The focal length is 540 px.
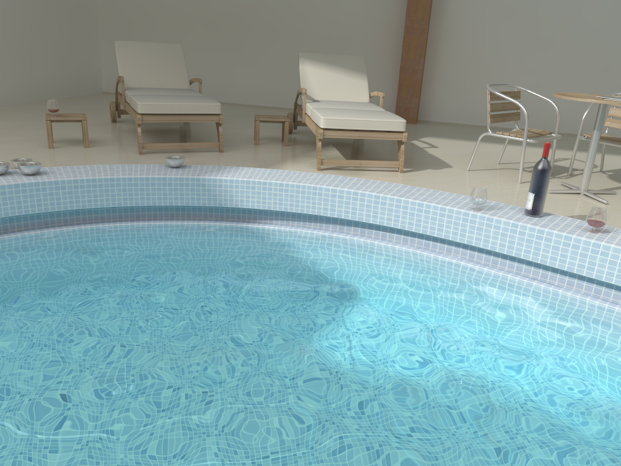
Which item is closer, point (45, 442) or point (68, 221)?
point (45, 442)

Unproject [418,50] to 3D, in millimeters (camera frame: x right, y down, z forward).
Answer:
(1400, -2370, 6994)

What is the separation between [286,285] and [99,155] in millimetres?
2403

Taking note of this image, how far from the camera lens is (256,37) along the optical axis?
25.4 feet

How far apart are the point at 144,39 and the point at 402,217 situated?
20.7 ft

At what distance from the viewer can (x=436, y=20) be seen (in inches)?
280

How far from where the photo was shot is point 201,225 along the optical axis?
146 inches

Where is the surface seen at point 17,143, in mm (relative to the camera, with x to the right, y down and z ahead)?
(-2535, -773, 4650)

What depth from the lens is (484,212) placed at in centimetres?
322

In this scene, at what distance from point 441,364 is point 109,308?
5.04 feet

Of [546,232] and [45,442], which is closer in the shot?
[45,442]

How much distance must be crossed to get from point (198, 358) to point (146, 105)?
2844 millimetres

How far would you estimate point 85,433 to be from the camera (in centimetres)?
175

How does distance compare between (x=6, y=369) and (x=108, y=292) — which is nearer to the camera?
(x=6, y=369)

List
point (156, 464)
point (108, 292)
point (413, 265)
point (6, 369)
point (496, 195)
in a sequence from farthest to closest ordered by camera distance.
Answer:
point (496, 195)
point (413, 265)
point (108, 292)
point (6, 369)
point (156, 464)

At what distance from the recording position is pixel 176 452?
66.6 inches

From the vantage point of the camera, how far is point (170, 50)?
19.2ft

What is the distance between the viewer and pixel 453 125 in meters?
7.35

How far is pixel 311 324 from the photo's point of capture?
8.23 ft

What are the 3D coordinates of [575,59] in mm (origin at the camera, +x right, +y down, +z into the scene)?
(3376, -2208, 6859)

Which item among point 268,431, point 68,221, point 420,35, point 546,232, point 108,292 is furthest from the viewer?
point 420,35

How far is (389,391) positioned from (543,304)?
1.25 meters

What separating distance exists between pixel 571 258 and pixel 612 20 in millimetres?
5149
